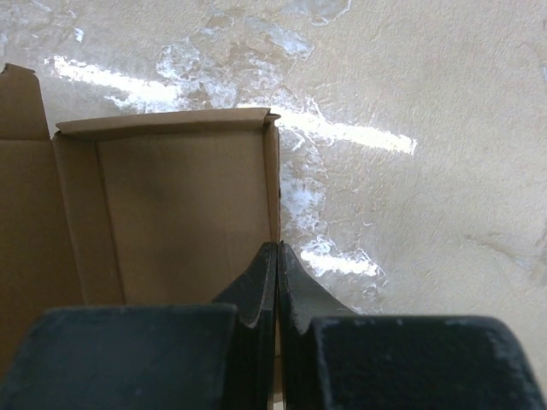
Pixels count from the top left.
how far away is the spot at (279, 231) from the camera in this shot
15.2 cm
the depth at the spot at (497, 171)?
17.2 cm
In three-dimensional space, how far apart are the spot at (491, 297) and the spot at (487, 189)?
6.2 cm
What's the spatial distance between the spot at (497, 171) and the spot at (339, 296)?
10.4 cm
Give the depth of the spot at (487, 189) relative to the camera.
17.4 cm
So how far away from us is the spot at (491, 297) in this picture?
18.6 cm
